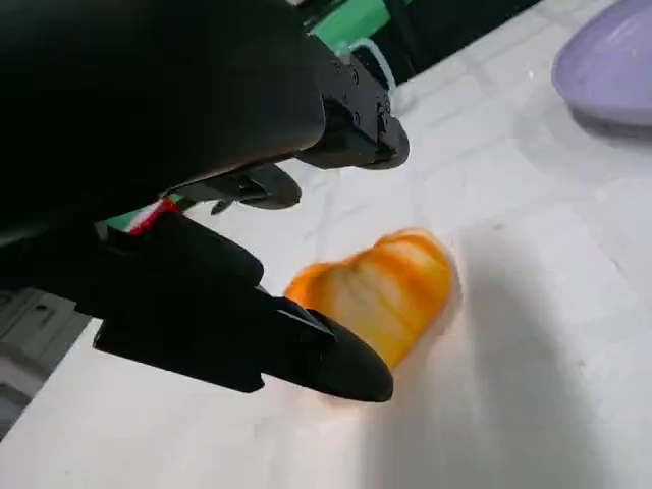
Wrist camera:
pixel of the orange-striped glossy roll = (376, 290)
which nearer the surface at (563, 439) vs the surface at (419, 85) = the surface at (563, 439)
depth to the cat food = not visible
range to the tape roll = not in the image
